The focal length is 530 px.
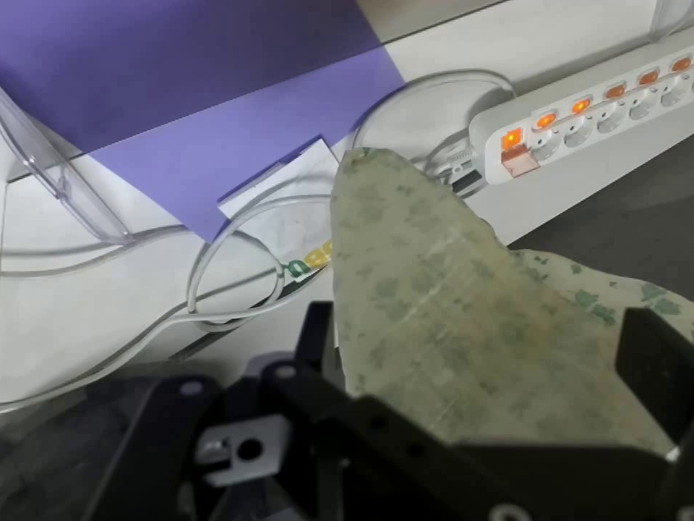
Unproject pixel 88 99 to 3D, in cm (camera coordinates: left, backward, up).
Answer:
(20.4, -43.6, 12.8)

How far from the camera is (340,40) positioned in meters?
0.46

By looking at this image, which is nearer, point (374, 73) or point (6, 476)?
point (374, 73)

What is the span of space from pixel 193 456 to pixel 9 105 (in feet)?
1.38

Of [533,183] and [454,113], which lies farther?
[533,183]

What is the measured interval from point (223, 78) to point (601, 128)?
0.41 metres

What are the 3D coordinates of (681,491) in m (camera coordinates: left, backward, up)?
(-0.047, -0.071, -0.032)

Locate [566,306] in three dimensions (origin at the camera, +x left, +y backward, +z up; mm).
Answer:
(-115, -272, -24)

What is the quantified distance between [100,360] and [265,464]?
0.60 m

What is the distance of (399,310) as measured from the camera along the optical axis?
0.911 feet

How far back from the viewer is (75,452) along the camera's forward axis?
65.0cm

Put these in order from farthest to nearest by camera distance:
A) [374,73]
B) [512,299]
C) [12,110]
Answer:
[374,73], [12,110], [512,299]

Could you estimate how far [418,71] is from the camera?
0.51m

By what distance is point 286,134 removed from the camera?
0.51 m

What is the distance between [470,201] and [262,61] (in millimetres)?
317

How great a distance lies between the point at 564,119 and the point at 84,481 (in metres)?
0.68

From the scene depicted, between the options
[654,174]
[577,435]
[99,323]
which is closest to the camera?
[577,435]

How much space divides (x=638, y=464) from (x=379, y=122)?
47.7 centimetres

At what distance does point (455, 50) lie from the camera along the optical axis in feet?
1.65

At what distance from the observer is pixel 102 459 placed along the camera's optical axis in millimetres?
647

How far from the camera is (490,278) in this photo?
277 millimetres

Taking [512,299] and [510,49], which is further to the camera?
[510,49]

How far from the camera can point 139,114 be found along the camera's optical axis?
0.46 meters
